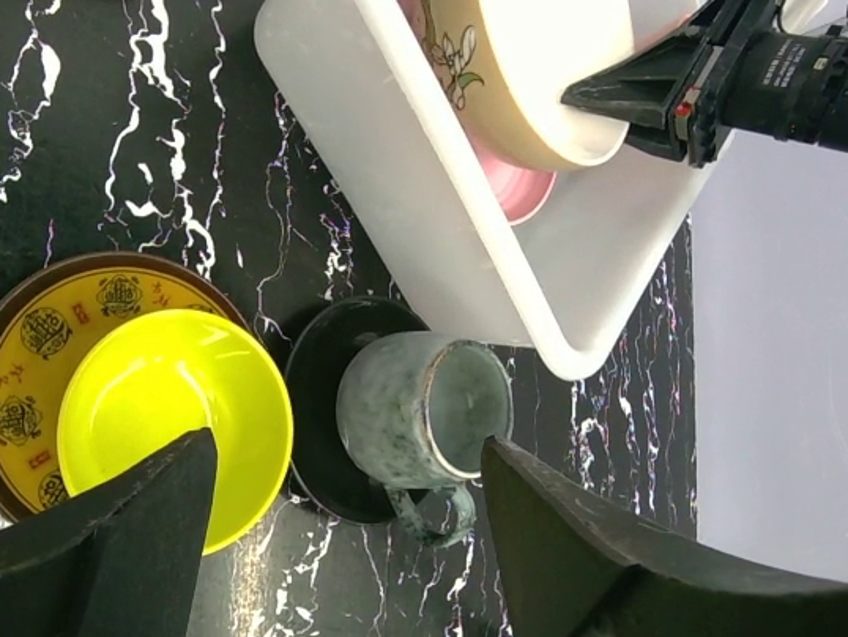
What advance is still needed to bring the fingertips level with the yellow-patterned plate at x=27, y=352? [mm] 107
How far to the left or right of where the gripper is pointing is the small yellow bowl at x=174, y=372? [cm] left by 9.4
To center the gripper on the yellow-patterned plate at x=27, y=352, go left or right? left
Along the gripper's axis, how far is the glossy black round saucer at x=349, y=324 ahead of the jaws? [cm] 19.7
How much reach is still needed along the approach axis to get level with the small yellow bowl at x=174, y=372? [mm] 120
